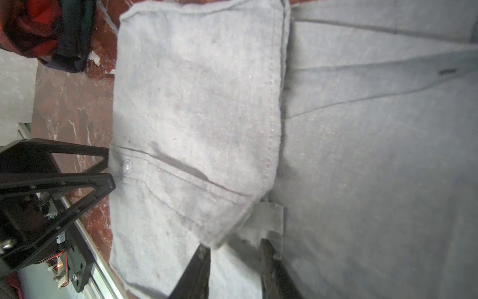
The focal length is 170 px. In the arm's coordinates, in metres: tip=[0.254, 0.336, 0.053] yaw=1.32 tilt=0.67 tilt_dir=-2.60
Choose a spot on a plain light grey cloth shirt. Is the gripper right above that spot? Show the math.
Plain light grey cloth shirt: at (372, 158)
Spot straight below the gripper: (242, 234)
Gap right in the picture ≈ 0.066 m
Gap up in the picture ≈ 0.047 m
Picture right, in the arm's axes = (cos(yaw), sin(yaw)) = (cos(1.32), sin(1.32)) = (0.248, 0.969)
Picture up, in the arm's axes = (-sin(yaw), cos(yaw)) = (-0.969, 0.248)
Move = gap right × picture right + gap up × picture up = 0.066 × (0.248, 0.969) + 0.047 × (-0.969, 0.248) = (-0.029, 0.076) m
New position = tip + move = (0.254, 0.336) + (-0.029, 0.076) = (0.225, 0.412) m
Distance to move = √((-0.029)² + 0.076²) = 0.081 m
Lined up (within 0.02 m)? 0.081 ≥ 0.02, so no
